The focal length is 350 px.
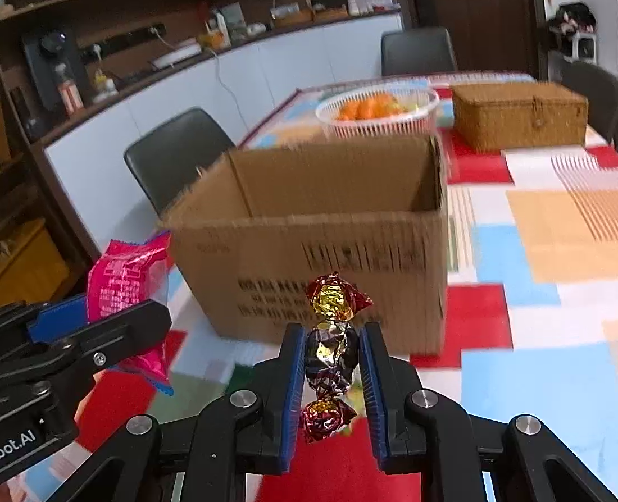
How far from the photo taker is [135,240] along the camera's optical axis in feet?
3.750

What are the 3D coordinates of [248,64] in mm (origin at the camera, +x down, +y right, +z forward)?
(-1080, -372, 1798)

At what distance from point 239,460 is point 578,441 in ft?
0.886

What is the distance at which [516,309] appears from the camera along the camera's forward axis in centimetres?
29.4

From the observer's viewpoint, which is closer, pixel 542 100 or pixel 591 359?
pixel 591 359

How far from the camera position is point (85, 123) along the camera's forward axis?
0.902 m

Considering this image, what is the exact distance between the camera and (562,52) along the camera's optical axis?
57.25 inches

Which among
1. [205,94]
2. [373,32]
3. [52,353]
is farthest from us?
[373,32]

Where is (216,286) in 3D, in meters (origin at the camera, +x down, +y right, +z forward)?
(0.031, -0.082, 0.301)

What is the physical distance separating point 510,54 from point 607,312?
7.987 feet

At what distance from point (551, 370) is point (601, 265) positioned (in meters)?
0.162

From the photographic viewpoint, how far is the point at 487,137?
52.5 centimetres

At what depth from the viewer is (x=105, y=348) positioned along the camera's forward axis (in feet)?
0.355

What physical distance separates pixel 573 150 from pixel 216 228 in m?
0.621

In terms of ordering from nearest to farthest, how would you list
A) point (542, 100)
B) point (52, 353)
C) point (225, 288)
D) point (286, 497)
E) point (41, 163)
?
point (52, 353) → point (286, 497) → point (225, 288) → point (542, 100) → point (41, 163)

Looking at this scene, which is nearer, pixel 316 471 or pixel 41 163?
pixel 316 471

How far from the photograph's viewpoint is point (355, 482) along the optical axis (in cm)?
21.9

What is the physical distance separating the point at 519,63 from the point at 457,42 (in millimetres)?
494

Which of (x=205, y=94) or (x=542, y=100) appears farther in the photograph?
(x=205, y=94)

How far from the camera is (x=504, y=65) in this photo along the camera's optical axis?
1.926m

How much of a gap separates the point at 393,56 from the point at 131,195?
4.522 ft

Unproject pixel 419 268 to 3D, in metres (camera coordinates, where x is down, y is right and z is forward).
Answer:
(0.012, 0.072, 0.219)

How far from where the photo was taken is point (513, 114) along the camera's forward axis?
48.9cm
